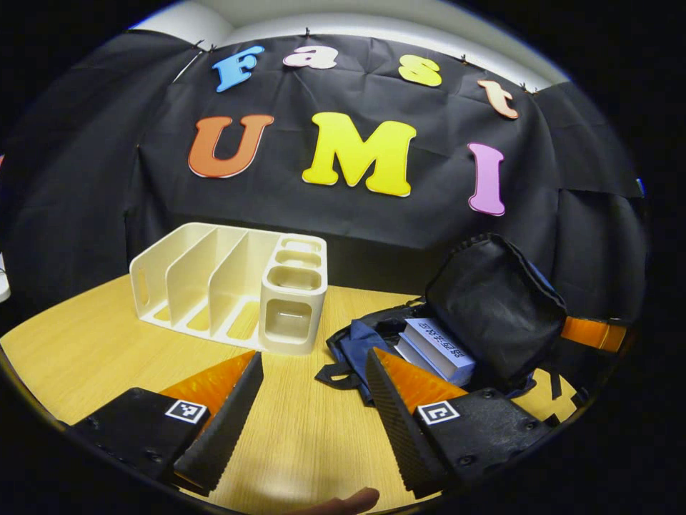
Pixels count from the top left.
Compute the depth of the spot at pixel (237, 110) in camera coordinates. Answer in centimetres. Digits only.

57.1

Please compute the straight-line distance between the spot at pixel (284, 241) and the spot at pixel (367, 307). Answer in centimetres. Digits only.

29.5

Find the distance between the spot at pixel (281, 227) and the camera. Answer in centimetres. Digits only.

67.2

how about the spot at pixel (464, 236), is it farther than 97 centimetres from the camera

No

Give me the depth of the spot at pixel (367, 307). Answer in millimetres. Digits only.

585

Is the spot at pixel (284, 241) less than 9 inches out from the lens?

No

